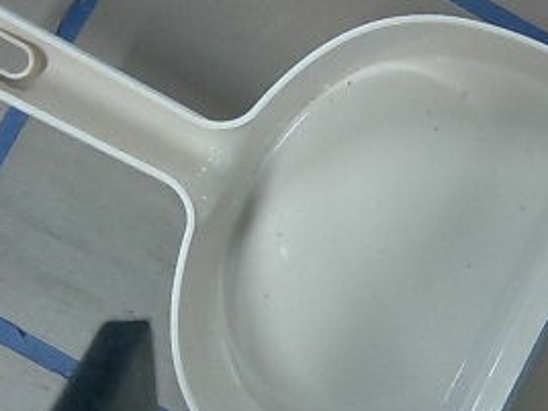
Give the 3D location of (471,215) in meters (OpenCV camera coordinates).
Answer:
(0.092, 0.005, 0.436)

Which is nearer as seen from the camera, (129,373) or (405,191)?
(129,373)

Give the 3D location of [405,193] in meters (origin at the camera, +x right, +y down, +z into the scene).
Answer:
(0.061, -0.006, 0.438)

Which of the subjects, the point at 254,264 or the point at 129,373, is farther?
the point at 254,264

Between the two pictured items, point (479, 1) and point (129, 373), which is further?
point (479, 1)

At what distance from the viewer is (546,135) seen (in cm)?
43.0

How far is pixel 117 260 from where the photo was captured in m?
0.435

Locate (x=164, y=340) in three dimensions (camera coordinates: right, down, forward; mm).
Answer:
(-48, 59, 432)

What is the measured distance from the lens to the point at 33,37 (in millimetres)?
403

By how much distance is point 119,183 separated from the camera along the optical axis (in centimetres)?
43.5

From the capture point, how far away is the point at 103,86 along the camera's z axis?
0.419m

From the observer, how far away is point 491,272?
430 millimetres

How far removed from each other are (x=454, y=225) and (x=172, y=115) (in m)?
0.139

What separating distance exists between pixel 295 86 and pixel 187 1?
0.210 ft

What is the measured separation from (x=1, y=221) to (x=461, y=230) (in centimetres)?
20.7

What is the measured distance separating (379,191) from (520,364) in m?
0.101

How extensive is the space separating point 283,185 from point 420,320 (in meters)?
0.088

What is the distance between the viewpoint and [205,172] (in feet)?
1.424

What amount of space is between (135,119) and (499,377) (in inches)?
7.88

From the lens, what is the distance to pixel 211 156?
17.14 inches

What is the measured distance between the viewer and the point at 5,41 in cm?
43.5
